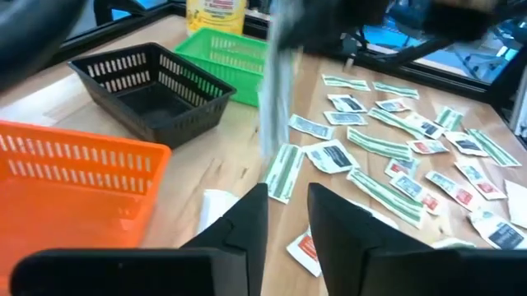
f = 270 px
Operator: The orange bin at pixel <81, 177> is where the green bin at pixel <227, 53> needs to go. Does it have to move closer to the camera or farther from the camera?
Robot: Closer
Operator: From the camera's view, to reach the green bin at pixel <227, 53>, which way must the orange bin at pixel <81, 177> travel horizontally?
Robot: Right
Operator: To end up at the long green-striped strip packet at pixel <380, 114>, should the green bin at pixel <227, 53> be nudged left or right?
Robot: Right
